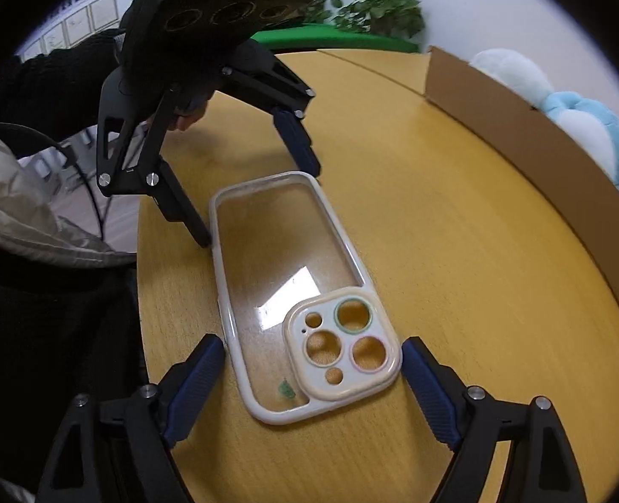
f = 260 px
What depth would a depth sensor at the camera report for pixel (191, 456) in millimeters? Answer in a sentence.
Relative to the camera, pixel (191, 456) sits at a depth of 79 mm.
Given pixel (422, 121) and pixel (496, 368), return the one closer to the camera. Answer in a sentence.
Pixel (422, 121) and pixel (496, 368) differ in depth, and the closer of them is pixel (496, 368).
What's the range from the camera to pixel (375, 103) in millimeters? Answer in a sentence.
Measured from the camera, pixel (375, 103) is 277 mm away.
